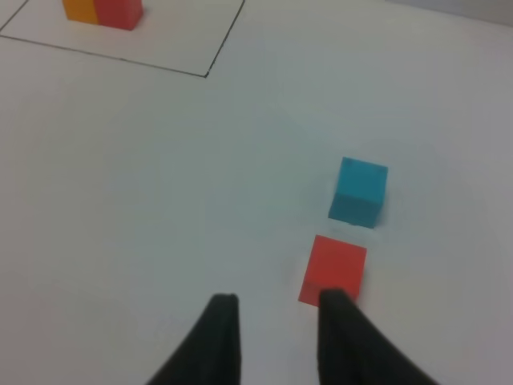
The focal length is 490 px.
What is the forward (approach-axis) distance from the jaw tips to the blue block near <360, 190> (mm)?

270 mm more.

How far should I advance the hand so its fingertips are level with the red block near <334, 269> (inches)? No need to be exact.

Looks like 8 in.

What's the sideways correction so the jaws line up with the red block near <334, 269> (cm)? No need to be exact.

That's 6 cm right.

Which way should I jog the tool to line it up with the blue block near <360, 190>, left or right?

Right for the blue block near <360, 190>.

